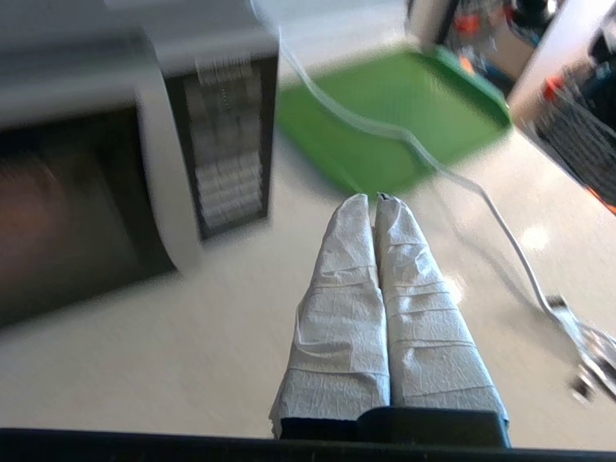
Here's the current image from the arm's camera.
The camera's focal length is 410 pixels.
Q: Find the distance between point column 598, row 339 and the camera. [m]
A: 0.528 m
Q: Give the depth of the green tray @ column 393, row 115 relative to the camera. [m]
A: 0.782 m
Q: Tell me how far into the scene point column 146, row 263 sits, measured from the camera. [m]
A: 0.427 m
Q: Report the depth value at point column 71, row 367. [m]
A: 0.447 m
